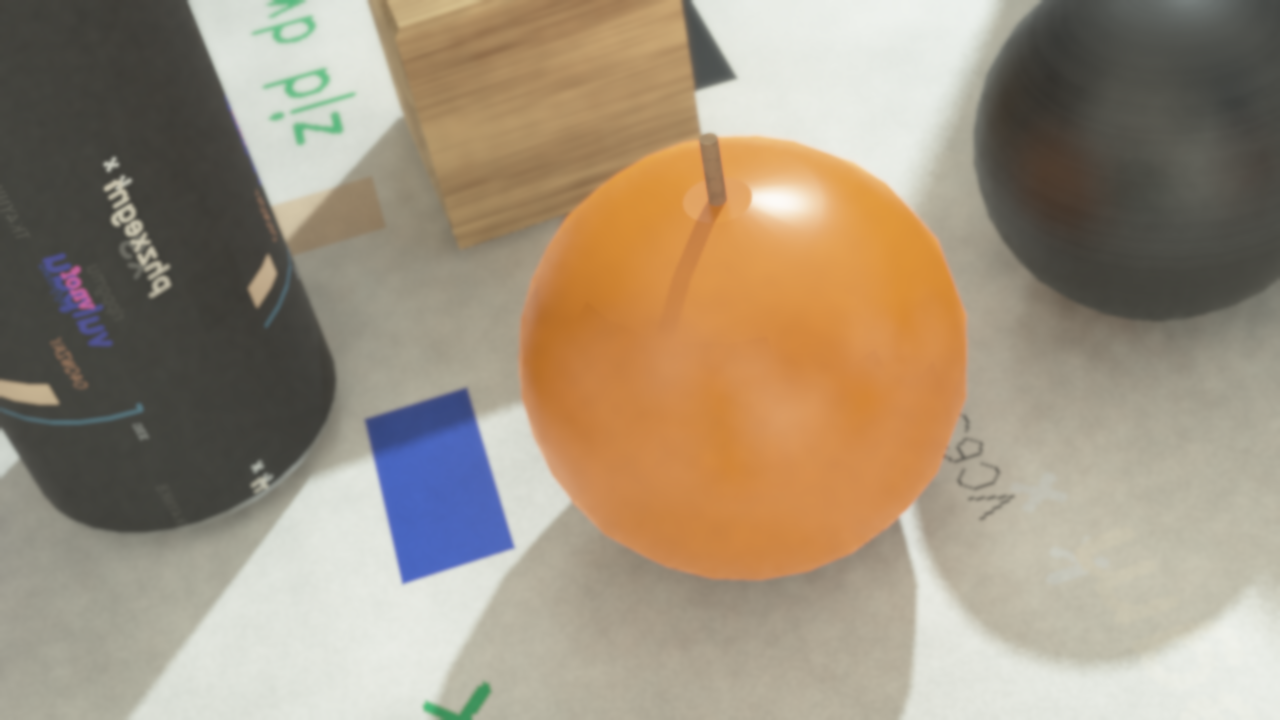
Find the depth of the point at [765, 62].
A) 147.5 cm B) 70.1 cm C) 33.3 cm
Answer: C) 33.3 cm
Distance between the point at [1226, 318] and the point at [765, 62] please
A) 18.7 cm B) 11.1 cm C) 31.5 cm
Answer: B) 11.1 cm
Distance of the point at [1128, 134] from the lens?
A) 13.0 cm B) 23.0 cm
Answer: B) 23.0 cm
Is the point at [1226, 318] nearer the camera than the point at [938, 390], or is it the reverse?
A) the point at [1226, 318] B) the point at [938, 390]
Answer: B) the point at [938, 390]
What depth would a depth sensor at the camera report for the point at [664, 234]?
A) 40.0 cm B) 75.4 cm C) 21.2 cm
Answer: C) 21.2 cm
